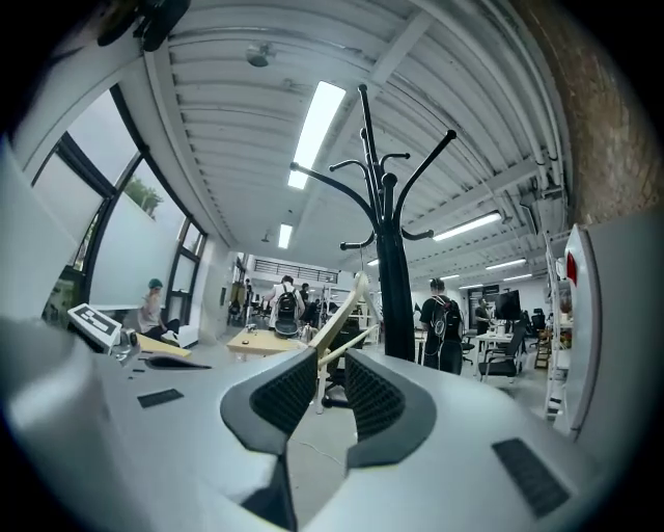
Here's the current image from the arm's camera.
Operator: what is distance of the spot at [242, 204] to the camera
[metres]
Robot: 2.569m
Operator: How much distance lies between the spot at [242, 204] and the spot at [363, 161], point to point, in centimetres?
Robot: 224.3cm
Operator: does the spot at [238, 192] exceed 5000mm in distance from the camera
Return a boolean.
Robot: False
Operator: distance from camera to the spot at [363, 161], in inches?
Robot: 66.9in
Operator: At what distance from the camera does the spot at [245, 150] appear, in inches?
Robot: 59.8in
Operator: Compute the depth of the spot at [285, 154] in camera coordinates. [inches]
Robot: 64.2in
